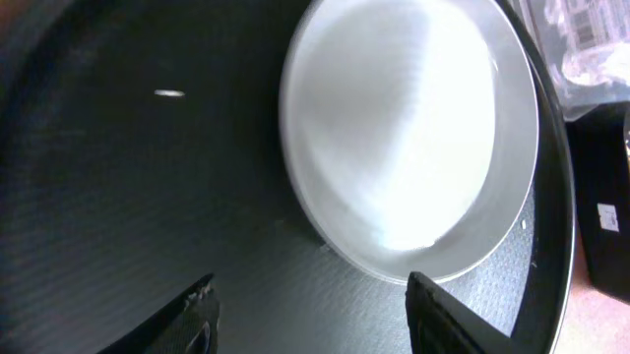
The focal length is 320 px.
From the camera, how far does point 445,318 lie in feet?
0.222

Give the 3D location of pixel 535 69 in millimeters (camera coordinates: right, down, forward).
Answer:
(166, -82, 239)

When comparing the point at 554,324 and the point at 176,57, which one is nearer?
the point at 176,57

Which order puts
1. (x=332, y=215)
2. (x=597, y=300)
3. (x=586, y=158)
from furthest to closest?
(x=597, y=300), (x=586, y=158), (x=332, y=215)

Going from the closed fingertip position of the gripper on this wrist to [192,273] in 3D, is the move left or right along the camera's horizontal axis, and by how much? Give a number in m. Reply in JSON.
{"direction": "left", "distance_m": 0.062}

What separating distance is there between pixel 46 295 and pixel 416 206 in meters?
0.203

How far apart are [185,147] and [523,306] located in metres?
0.278

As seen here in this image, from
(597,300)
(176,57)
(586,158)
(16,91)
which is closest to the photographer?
(16,91)

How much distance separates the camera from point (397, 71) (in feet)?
0.686

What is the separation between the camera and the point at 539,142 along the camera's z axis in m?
0.253

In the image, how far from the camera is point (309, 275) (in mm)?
187

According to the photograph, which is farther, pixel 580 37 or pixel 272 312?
pixel 580 37

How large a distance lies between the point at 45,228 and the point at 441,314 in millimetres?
160

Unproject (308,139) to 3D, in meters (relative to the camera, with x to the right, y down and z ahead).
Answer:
(-0.004, -0.022, 0.182)

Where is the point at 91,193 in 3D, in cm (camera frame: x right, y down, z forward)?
(-10.3, 0.7, 14.5)

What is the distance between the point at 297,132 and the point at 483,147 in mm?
148

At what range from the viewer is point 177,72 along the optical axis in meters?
0.160

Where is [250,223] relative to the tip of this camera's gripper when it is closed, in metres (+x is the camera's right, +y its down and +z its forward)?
(-0.035, -0.009, 0.079)

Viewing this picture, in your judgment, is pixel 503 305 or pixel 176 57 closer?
pixel 176 57

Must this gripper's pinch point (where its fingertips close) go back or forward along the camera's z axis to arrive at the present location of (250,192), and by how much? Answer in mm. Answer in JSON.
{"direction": "forward", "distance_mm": 79}

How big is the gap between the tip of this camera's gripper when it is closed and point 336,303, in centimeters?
10.8

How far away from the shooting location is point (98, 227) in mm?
146

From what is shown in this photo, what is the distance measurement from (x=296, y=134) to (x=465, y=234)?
0.142 m

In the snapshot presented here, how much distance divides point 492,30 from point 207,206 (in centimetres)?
22.6

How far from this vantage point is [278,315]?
0.180m

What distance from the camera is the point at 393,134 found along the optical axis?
0.208m

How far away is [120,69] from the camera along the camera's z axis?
0.488ft
